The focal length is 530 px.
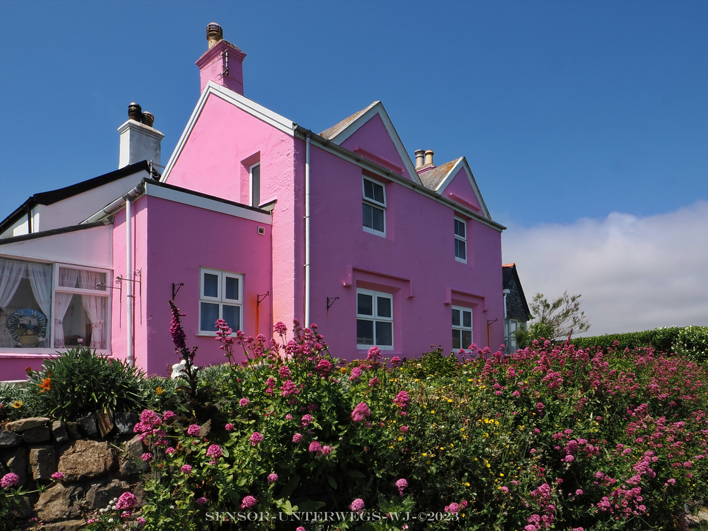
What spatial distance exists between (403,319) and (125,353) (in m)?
6.26

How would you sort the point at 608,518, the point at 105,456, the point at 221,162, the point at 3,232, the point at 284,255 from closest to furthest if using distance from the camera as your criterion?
the point at 105,456
the point at 608,518
the point at 284,255
the point at 221,162
the point at 3,232

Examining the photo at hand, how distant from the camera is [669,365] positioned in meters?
9.63

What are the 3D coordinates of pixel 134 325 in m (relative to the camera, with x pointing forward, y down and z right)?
(8.98, 1.02, -3.76)

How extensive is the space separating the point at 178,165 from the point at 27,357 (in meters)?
6.87

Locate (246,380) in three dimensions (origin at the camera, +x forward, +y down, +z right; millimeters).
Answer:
(4527, 986, -924)

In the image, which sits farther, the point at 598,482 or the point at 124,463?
the point at 598,482

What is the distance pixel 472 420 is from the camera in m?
5.12

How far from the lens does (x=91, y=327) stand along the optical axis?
31.0 ft

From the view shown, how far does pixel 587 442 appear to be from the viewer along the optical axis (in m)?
5.85

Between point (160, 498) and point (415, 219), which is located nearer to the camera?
point (160, 498)

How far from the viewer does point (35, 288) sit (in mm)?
8936

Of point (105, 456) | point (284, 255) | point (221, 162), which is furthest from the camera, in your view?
point (221, 162)

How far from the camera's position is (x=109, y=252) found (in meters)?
9.91

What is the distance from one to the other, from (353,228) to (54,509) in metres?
8.29

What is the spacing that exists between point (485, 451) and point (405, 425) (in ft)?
2.93

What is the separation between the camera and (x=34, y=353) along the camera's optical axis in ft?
28.4

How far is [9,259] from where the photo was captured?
8.72m

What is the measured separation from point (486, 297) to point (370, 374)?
1207cm

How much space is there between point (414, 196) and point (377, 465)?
389 inches

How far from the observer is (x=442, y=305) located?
14111mm

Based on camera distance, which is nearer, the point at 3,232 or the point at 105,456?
the point at 105,456

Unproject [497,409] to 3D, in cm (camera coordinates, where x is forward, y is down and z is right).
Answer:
(568, 154, 152)
